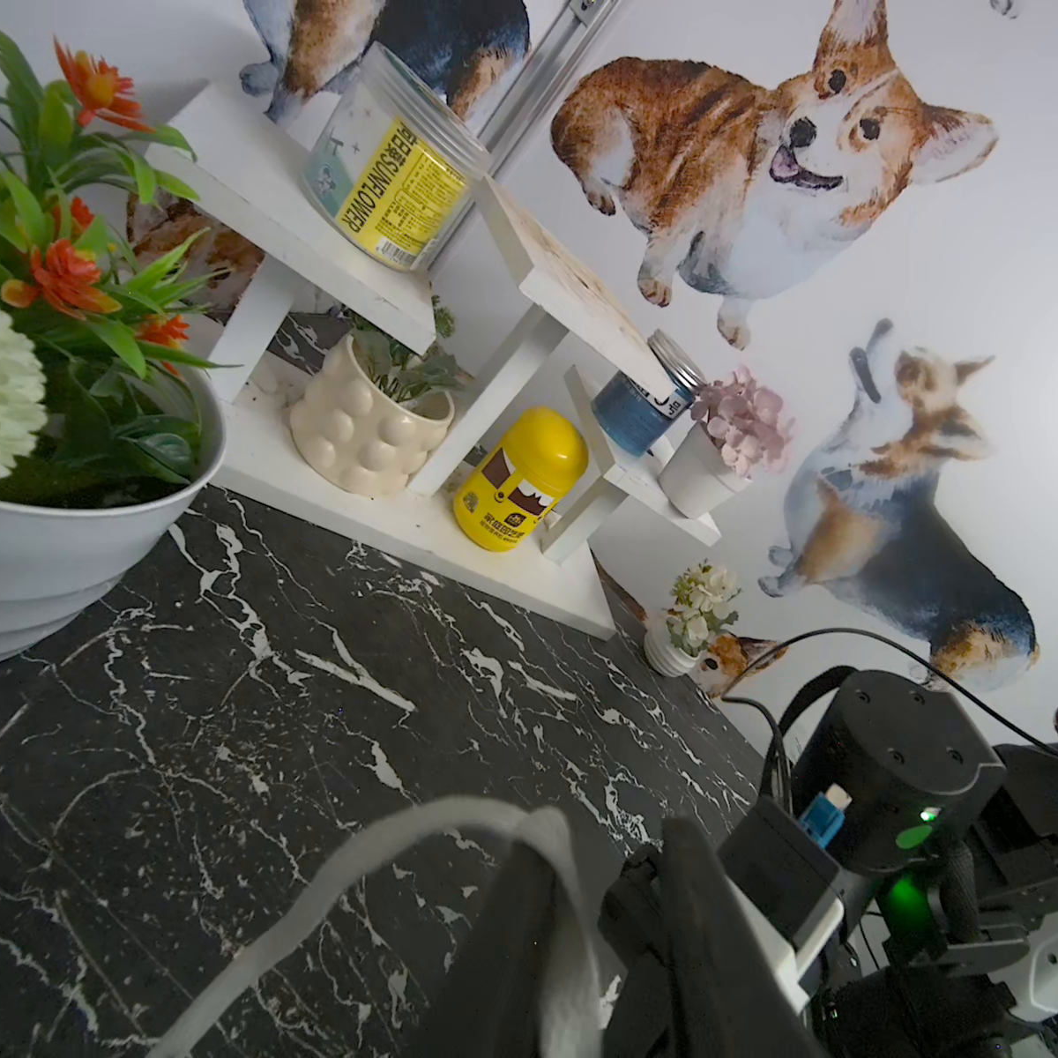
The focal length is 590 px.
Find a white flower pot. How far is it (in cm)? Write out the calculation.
Pixel: (697, 482)
Opposite edges: (675, 452), (720, 502)
Apparent span = sqrt((720 - 675)^2 + (502 - 452)^2) = 67 px
True span: about 5.5 cm
Distance = focal length * true span / apparent span = 590 * 5.5 / 67 = 48.4 cm
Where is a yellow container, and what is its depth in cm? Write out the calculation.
Pixel: (532, 468)
Opposite edges: (470, 538), (571, 424)
Apparent span = sqrt((571 - 470)^2 + (538 - 424)^2) = 152 px
True span: about 13.0 cm
Distance = focal length * true span / apparent span = 590 * 13.0 / 152 = 50.5 cm
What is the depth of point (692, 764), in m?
0.589
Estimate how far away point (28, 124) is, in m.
0.188
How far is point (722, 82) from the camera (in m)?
0.611
